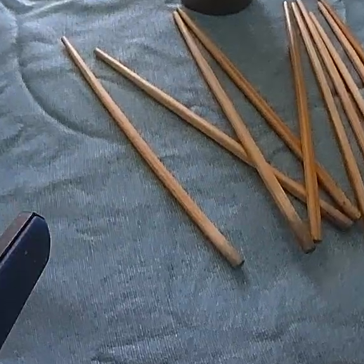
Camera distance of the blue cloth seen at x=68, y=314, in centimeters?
21cm

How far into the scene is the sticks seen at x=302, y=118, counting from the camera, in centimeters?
26cm

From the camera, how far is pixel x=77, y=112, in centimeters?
28cm

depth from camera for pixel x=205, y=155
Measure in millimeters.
260mm

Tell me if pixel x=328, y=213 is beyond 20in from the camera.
no

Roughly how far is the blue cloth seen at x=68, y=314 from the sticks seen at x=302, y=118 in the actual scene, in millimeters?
197mm

